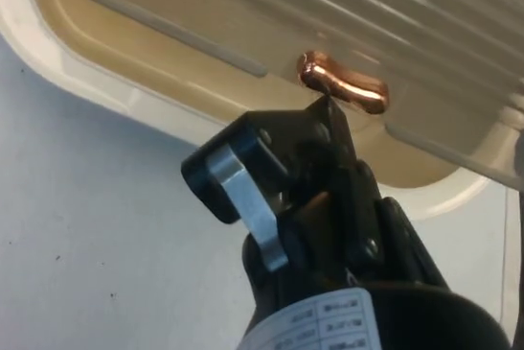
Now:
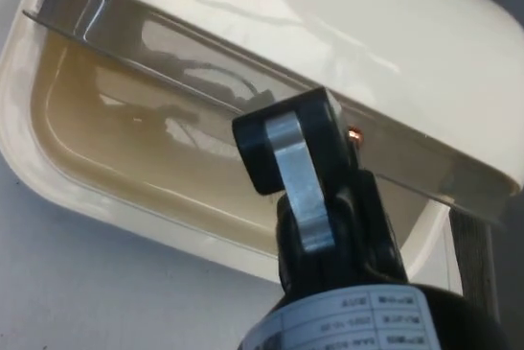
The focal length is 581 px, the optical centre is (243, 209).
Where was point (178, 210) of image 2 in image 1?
[207, 110]
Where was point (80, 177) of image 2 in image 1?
[94, 59]
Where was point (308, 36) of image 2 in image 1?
out of view
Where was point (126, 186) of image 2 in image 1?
[148, 79]
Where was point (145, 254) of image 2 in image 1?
[167, 160]
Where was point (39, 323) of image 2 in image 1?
[50, 231]
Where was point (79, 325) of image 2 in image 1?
[94, 235]
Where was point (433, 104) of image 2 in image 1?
out of view
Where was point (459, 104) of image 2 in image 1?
out of view
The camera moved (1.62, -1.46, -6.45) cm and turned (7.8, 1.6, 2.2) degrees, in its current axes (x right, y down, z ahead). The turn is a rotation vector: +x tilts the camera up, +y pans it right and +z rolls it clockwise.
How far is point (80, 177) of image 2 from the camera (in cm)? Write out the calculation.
In image 1: (94, 59)
Lens distortion: small
With the camera's turn undone = (94, 59) rotated by (-7.8, -1.6, -2.2) degrees = (76, 146)
Shift in y = 146 - 177 = -31 px
Pixels from centre = 146 - 209 = -63 px
Depth = (focal length * move down - pixels from centre * move ahead) / shift = (581 * (-1.46) - (-63) * (-6.45)) / (-31) = (-848.26 - 406.35) / (-31) = -1254.61 / (-31) = 40.5 cm
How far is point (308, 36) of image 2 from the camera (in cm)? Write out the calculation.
In image 1: out of view, so can't triangulate
Estimated depth ≈ 29.1 cm
